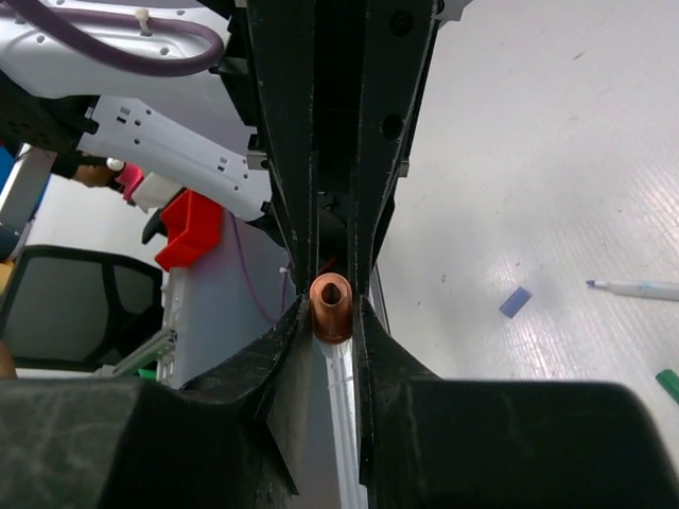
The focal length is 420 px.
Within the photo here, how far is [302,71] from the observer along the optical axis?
0.452 ft

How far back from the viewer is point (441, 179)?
1.725 feet

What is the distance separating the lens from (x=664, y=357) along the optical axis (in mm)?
308

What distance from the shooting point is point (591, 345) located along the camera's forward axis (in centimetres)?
34.5

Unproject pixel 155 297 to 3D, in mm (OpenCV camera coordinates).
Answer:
(-709, 166, 1534)

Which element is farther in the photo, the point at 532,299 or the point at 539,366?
the point at 532,299

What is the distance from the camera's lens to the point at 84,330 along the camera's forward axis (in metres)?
1.337

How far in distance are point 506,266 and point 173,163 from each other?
35.7 cm

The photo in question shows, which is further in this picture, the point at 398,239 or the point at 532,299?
the point at 398,239

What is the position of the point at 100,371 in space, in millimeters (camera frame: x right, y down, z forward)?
(-603, 290, 1008)

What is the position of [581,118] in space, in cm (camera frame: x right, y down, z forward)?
(23.9, -13.7, 42.3)

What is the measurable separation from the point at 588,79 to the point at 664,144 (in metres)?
0.117

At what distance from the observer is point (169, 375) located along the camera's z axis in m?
0.839

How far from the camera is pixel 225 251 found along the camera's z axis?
0.860 meters

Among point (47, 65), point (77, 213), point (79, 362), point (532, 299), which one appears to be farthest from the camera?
point (77, 213)

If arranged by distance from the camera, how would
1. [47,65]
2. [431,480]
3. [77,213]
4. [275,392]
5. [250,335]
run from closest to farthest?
[431,480]
[275,392]
[47,65]
[250,335]
[77,213]

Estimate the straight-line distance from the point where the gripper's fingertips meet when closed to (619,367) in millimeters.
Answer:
291

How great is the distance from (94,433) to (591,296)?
1.309 feet

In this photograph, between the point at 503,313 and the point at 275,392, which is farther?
the point at 503,313

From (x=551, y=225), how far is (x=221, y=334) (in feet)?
1.898

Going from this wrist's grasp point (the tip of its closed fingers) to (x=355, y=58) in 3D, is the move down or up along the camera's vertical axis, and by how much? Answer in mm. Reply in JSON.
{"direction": "up", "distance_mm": 88}

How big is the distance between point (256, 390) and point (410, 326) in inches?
16.70

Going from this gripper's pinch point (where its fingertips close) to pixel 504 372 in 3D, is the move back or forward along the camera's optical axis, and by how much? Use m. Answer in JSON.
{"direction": "forward", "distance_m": 0.237}

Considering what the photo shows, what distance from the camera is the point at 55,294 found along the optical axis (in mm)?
1332

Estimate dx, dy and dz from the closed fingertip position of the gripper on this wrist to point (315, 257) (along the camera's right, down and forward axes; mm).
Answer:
(-7, -17, 8)

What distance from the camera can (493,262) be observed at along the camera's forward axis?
43.4 centimetres

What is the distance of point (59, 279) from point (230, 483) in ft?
5.246
